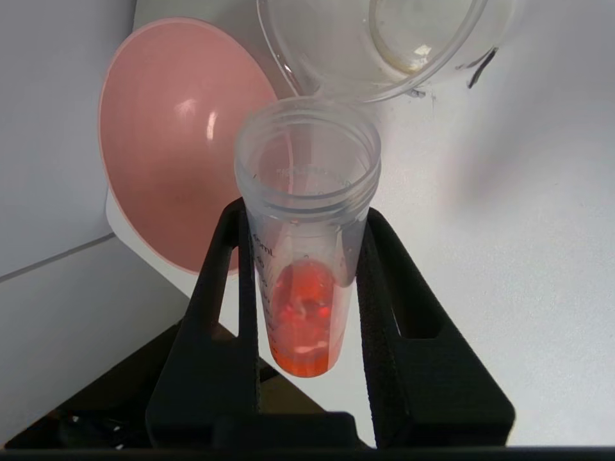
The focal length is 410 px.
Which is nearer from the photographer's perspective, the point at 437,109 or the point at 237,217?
the point at 237,217

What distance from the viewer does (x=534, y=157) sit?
0.741 ft

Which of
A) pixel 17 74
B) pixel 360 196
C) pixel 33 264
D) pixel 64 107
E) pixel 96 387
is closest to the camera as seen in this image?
pixel 360 196

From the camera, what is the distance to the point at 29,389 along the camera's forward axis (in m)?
0.512

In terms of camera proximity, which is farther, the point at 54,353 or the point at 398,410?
the point at 54,353

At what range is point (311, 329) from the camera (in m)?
0.132

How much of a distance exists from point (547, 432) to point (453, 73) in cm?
22.7

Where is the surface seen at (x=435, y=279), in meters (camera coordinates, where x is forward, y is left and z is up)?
(0.274, -0.082, -0.031)

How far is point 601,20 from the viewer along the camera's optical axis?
0.644 feet

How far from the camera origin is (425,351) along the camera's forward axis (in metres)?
0.077

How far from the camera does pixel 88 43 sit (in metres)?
0.290

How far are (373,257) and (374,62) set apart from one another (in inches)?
6.88

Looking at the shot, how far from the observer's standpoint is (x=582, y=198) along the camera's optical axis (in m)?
0.222

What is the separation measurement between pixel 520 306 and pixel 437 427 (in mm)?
216

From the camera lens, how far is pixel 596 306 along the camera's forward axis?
0.236 m

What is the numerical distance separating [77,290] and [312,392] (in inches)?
11.48

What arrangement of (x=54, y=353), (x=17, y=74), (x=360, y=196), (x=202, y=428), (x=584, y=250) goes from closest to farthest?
1. (x=202, y=428)
2. (x=360, y=196)
3. (x=584, y=250)
4. (x=17, y=74)
5. (x=54, y=353)

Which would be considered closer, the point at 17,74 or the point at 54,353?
the point at 17,74

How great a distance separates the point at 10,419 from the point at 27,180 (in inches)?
16.19

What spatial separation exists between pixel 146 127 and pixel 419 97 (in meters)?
0.182

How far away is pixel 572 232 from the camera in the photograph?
0.754 feet

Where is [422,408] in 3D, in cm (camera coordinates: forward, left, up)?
(6.7, -1.8, -2.8)

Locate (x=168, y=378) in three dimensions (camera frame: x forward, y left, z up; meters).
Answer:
(0.071, 0.025, -0.026)
